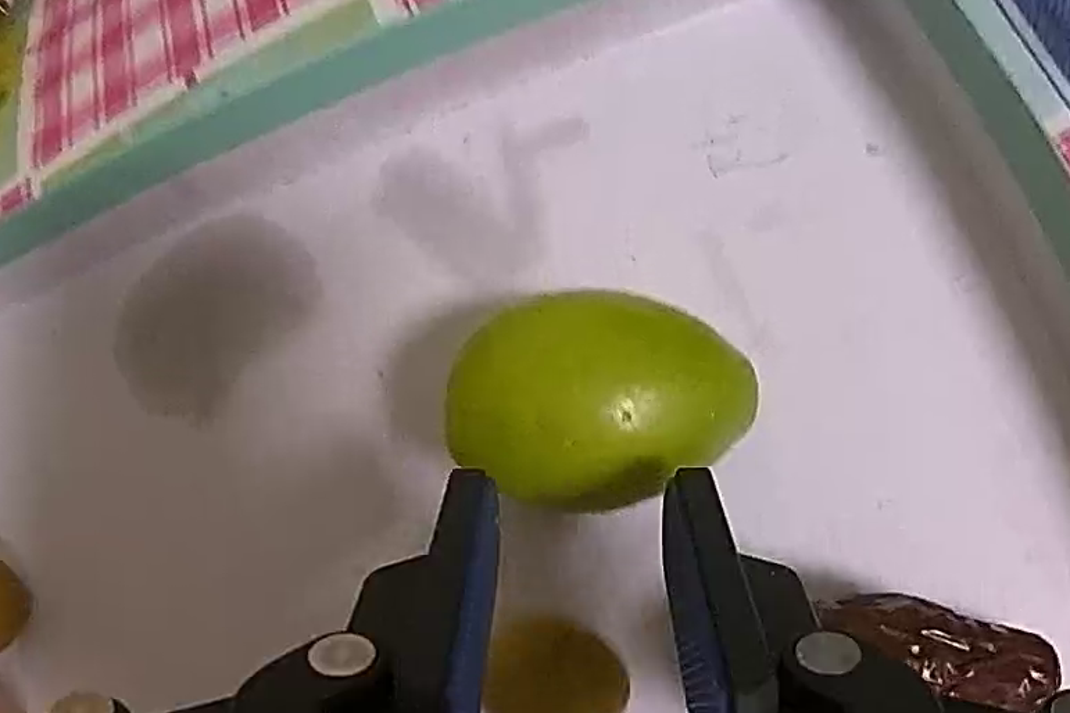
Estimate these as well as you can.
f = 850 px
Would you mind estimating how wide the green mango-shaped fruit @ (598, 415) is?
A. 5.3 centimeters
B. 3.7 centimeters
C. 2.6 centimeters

B. 3.7 centimeters

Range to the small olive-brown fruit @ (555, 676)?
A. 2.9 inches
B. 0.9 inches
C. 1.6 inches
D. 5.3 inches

D. 5.3 inches

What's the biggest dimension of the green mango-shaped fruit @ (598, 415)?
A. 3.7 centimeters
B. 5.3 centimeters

B. 5.3 centimeters

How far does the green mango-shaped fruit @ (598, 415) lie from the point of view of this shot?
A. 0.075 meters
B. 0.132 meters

B. 0.132 meters

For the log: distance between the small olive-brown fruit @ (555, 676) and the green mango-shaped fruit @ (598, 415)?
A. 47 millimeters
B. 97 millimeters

A. 47 millimeters

